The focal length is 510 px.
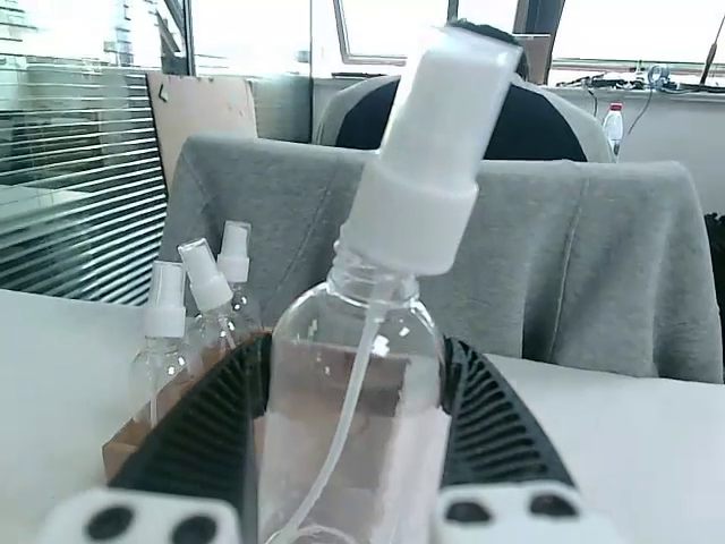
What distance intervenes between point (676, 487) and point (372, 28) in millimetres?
2416

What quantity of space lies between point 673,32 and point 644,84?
9.32 inches

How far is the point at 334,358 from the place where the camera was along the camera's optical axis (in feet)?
0.383

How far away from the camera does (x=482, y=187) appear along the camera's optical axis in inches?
16.76

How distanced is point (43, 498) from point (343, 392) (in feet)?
0.978

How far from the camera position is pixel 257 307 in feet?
1.785

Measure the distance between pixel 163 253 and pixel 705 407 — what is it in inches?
21.26

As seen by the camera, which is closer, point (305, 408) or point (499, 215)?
point (305, 408)

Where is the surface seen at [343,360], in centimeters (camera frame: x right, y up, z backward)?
(-0.6, -2.0, -11.7)

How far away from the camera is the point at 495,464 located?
85 millimetres

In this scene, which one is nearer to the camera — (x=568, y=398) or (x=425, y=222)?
(x=425, y=222)

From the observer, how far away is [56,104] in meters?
0.891

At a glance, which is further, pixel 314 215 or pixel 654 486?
pixel 314 215

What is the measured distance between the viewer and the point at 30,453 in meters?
0.351

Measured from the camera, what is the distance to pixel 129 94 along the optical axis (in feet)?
3.456

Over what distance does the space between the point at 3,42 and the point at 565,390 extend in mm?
940

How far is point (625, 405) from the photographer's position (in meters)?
0.429

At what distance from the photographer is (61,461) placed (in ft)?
1.131

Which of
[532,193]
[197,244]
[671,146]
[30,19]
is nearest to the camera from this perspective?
[197,244]

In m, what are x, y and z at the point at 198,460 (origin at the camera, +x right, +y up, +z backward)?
(-0.028, -0.030, -0.083)

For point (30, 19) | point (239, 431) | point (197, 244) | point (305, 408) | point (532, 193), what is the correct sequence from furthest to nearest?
1. point (30, 19)
2. point (532, 193)
3. point (197, 244)
4. point (305, 408)
5. point (239, 431)

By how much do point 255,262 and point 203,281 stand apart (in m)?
0.224

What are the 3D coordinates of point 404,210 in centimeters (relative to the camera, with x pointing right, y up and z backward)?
(0.7, 1.3, -10.3)
